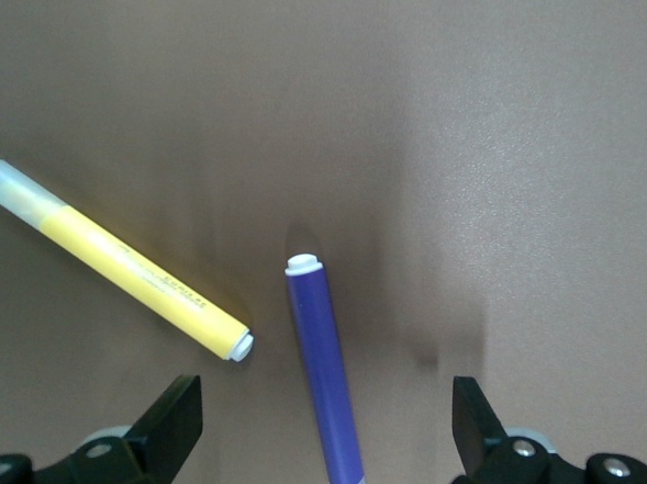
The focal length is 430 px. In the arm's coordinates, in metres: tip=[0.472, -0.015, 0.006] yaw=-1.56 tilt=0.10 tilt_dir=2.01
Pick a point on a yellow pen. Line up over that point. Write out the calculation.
Yellow pen: at (126, 269)
Going straight down, the gripper lands at: (330, 377)
Offset right in the picture ~ -0.083 m
Offset up in the picture ~ 0.045 m
Picture right, in the arm's axes = (cos(yaw), sin(yaw)) = (cos(-1.56), sin(-1.56)) = (0.011, -1.000)
Picture up, in the arm's axes = (-sin(yaw), cos(yaw)) = (1.000, 0.011)
Move = offset right * picture right + offset up * picture up = -0.083 * (0.011, -1.000) + 0.045 * (1.000, 0.011) = (0.044, 0.083) m
Target = tip + move = (0.472, -0.015) + (0.044, 0.083) = (0.516, 0.068) m
Length of the move = sqrt(0.044**2 + 0.083**2) = 0.094 m
Lined up before moving (within 0.02 m)? 0.094 >= 0.02, so no
